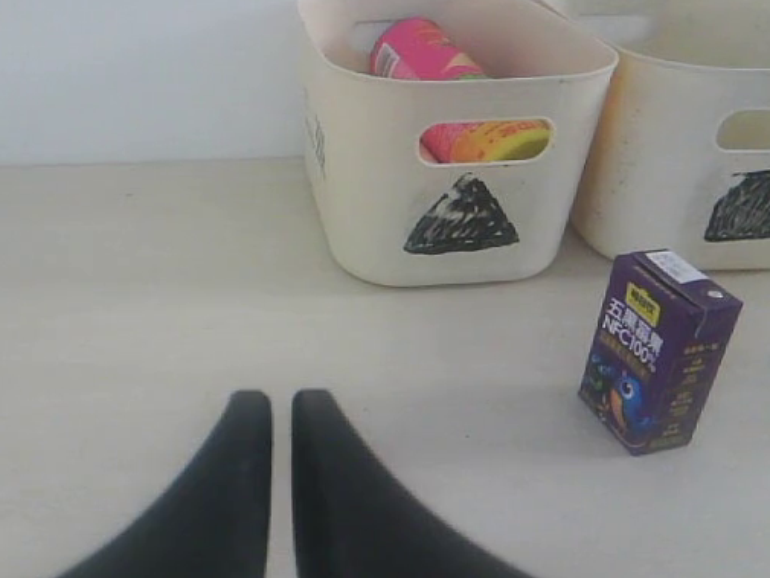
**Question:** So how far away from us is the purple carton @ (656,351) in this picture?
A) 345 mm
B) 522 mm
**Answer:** A

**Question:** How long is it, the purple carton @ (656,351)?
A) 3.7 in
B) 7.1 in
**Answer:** A

